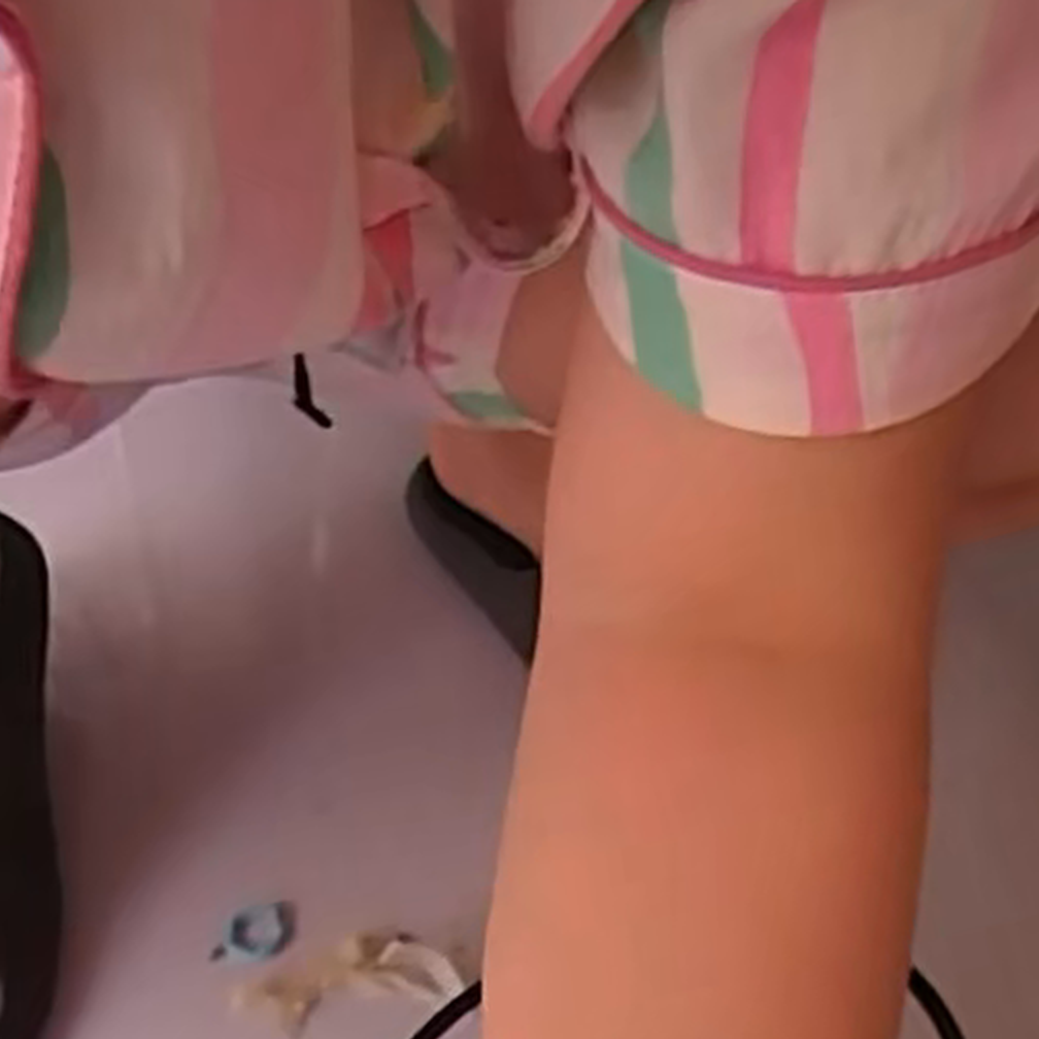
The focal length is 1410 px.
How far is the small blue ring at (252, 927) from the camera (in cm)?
55.3
